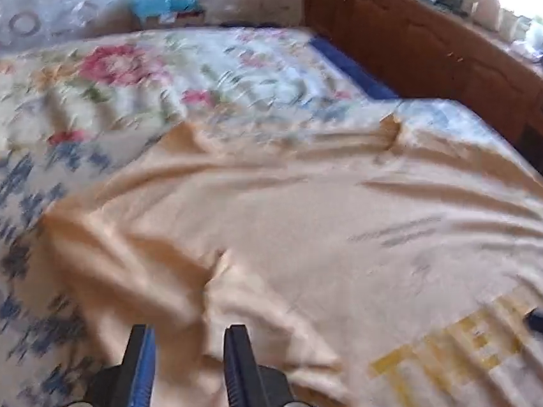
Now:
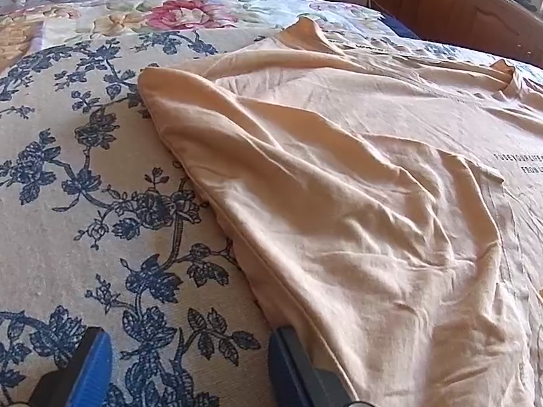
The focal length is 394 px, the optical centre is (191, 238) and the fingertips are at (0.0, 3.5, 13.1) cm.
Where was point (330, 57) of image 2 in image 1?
[204, 161]
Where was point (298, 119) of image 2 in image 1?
[159, 246]
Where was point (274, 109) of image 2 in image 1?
[143, 238]
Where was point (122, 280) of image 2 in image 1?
[39, 384]
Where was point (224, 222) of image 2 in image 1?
[100, 344]
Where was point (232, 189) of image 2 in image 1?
[105, 320]
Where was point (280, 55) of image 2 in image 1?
[158, 170]
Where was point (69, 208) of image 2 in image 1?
[2, 331]
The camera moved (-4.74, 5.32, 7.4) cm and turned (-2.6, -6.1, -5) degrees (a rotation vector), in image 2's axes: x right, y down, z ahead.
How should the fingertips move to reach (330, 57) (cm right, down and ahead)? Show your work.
Match in image 1: (204, 161)
Lens distortion: too large to triangulate
Depth by eye: about 24.7 cm
Right of the camera: about 9.9 cm
Down from the camera: about -12.9 cm
From the fingertips = (right, down, depth) - fingertips = (9.9, -12.9, 24.7) - (0.0, 3.5, 13.1) = (9.9, -16.4, 11.6) cm
Between the fingers? no
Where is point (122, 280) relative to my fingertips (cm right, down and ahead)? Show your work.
Match in image 1: (39, 384)
Lens distortion: too large to triangulate
Depth by eye: about 14.6 cm
Right of the camera = (x - centre x) * depth / focal length = (122 - 191) * 14.6 / 394 = -2.6 cm
Down from the camera = (y - centre y) * depth / focal length = (280 - 238) * 14.6 / 394 = 1.6 cm
From the fingertips = (right, down, depth) - fingertips = (-2.6, 1.6, 14.6) - (0.0, 3.5, 13.1) = (-2.6, -1.9, 1.5) cm
Between the fingers? no
